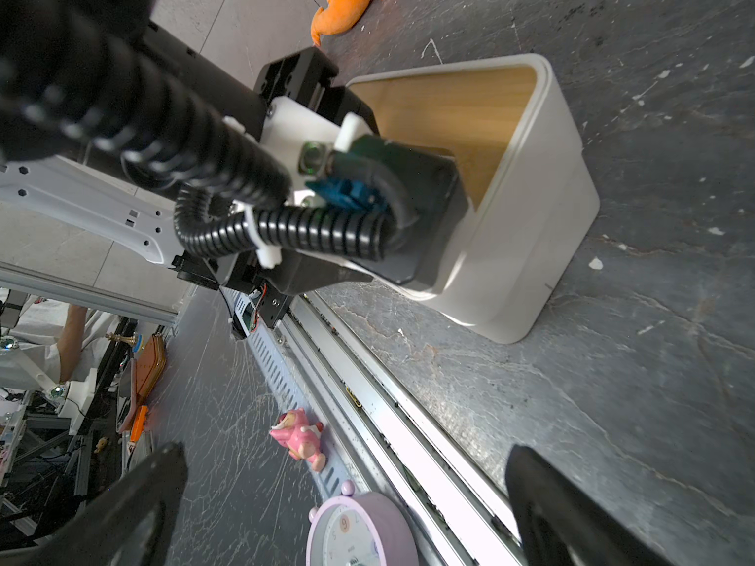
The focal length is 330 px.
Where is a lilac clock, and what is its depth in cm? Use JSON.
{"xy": [354, 533], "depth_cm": 24.7}
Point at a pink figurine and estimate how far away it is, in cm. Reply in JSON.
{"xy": [298, 438], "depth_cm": 31.5}
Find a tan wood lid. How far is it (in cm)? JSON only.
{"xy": [451, 111], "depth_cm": 18.6}
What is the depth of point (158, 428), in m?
0.638
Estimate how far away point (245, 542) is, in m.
0.364
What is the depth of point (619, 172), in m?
0.224
